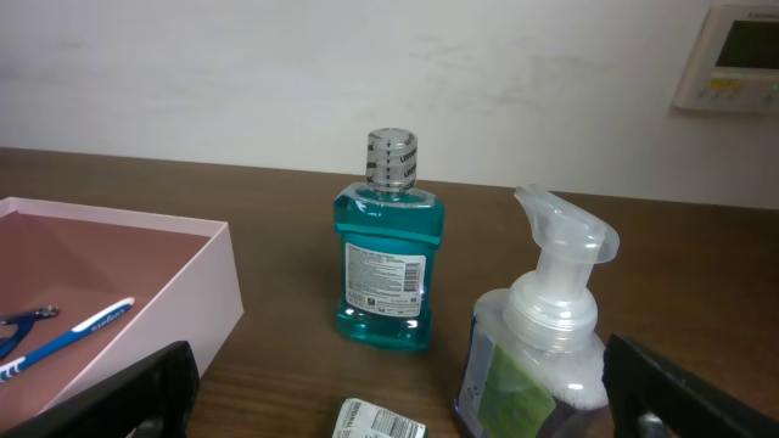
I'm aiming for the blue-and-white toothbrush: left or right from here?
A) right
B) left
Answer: B)
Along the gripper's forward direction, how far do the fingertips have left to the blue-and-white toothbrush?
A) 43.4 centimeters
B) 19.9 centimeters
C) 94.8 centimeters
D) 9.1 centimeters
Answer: B)
